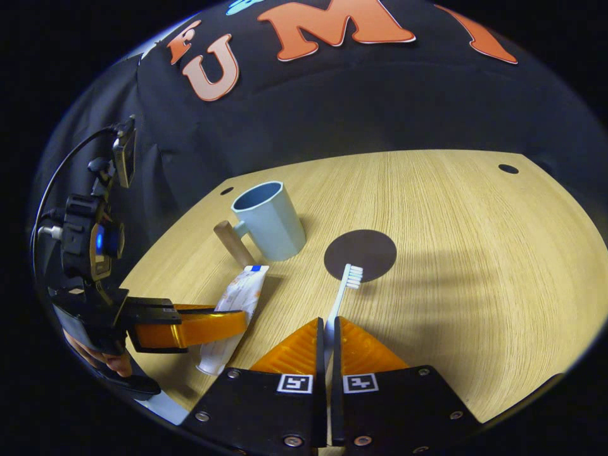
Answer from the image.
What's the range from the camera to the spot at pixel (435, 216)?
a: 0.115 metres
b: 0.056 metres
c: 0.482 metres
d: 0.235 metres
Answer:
d: 0.235 metres
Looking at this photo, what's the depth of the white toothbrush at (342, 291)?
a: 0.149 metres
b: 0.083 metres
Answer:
a: 0.149 metres
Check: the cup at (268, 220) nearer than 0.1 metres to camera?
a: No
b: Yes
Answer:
a: No
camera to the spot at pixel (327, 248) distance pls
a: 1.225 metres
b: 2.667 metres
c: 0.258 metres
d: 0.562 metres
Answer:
c: 0.258 metres
